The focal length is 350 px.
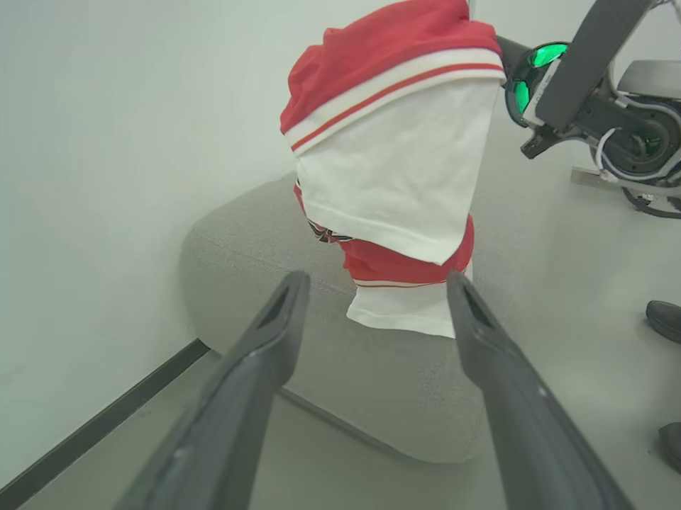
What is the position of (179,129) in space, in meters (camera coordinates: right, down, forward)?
(-0.266, -0.210, 0.604)

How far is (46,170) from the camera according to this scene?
0.466 m

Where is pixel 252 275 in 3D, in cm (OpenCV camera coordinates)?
(-12.6, 2.9, 51.3)

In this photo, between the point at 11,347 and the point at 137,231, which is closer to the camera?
the point at 11,347

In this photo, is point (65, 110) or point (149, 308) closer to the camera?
point (65, 110)

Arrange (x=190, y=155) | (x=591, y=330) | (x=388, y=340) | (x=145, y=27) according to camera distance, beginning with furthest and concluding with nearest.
(x=591, y=330) → (x=190, y=155) → (x=145, y=27) → (x=388, y=340)

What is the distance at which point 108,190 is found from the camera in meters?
0.537

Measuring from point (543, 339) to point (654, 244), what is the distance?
75.0 cm

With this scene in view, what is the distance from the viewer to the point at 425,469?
554 millimetres

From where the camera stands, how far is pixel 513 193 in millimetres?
635

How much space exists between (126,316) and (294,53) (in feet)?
2.003

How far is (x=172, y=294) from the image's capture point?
681 millimetres

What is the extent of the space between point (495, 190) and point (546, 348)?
1.356ft

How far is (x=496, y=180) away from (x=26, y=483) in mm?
955

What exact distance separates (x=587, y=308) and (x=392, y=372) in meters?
0.742

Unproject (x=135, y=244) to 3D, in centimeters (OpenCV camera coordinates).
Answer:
(-33.5, -1.7, 59.4)

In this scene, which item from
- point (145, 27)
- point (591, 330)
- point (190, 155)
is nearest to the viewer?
point (145, 27)

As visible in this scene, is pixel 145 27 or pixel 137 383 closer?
pixel 145 27

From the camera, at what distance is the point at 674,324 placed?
2.448 ft

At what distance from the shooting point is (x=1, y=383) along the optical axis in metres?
0.478

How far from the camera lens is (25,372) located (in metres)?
0.501

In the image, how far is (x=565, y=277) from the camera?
979 millimetres

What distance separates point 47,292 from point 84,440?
279mm
